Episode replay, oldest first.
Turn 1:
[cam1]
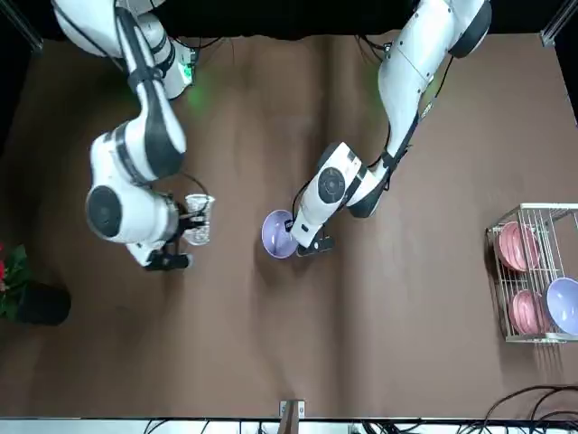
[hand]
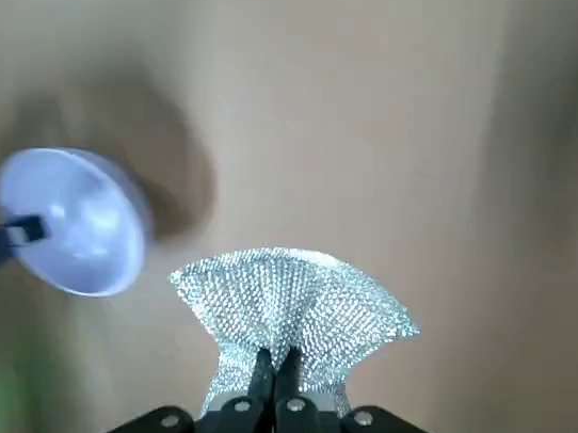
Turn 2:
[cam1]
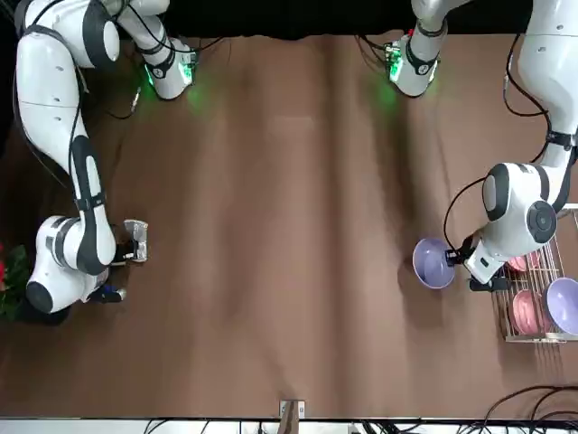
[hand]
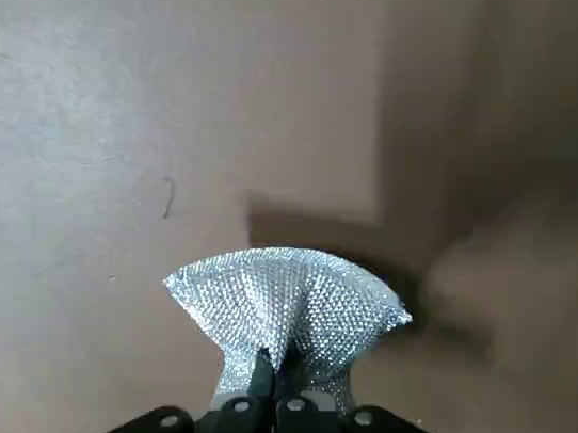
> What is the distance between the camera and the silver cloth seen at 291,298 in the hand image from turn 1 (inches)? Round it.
approx. 6 inches
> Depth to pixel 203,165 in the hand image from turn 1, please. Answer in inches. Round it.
approx. 15 inches
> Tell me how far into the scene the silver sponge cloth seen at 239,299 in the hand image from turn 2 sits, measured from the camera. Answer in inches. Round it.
approx. 6 inches
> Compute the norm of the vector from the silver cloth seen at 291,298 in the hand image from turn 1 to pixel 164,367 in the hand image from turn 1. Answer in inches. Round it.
approx. 16 inches
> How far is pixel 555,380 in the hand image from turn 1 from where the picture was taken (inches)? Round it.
approx. 15 inches
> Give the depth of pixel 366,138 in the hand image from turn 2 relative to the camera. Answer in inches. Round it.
approx. 5 inches
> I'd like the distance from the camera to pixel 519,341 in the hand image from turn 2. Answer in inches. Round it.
approx. 7 inches
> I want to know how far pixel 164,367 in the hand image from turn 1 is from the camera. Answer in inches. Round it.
approx. 19 inches
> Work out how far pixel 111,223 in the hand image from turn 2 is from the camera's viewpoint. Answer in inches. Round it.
approx. 7 inches
